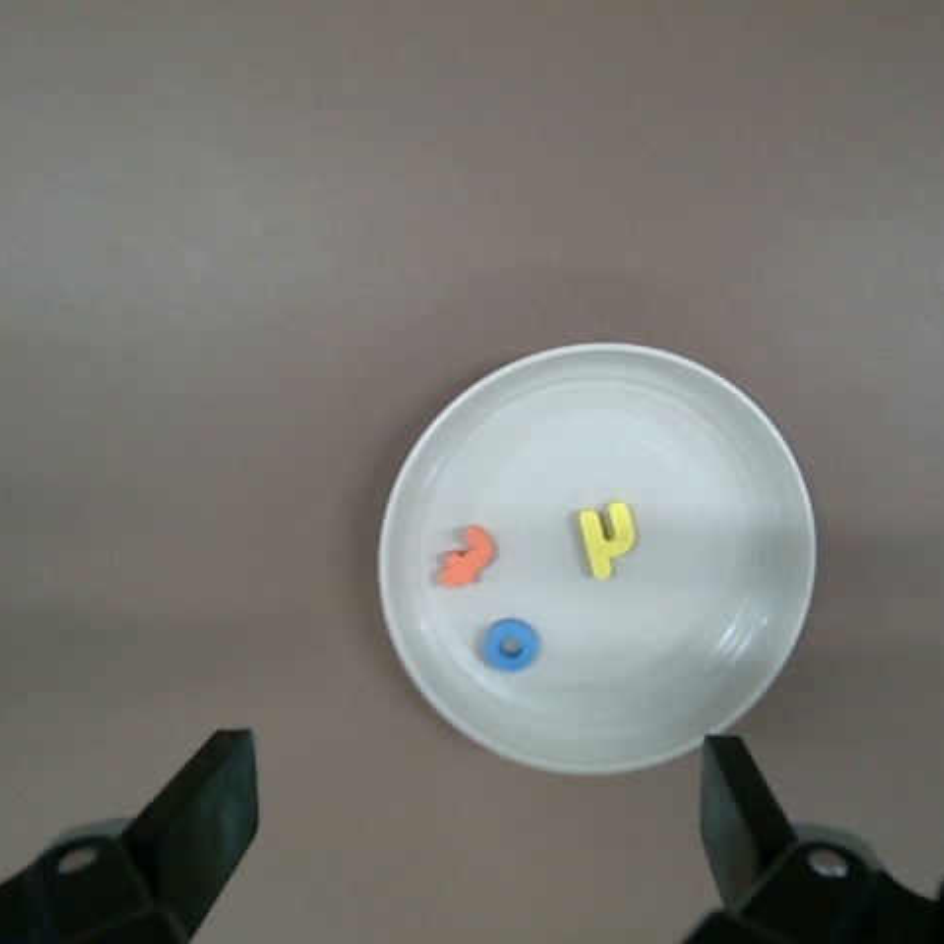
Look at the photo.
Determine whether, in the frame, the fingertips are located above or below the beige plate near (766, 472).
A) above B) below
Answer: B
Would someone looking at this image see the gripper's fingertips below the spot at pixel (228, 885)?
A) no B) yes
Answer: A
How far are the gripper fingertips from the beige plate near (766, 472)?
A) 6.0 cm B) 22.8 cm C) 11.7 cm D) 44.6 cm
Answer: B
